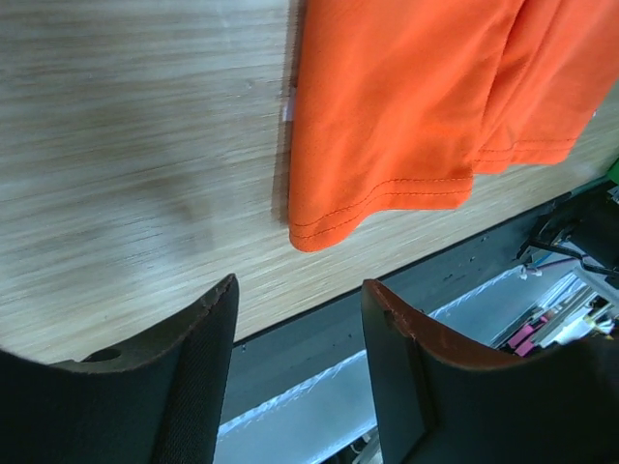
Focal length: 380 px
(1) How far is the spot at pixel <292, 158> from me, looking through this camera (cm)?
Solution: 14.3 cm
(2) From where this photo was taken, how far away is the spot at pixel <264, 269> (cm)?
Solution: 19.1 cm
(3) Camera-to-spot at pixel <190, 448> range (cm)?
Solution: 8.1 cm
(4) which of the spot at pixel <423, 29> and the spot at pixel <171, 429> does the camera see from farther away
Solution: the spot at pixel <423, 29>
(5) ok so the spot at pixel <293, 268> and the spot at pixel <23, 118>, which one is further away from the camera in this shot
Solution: the spot at pixel <293, 268>
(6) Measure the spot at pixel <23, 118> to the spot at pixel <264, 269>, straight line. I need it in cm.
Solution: 11.9 cm
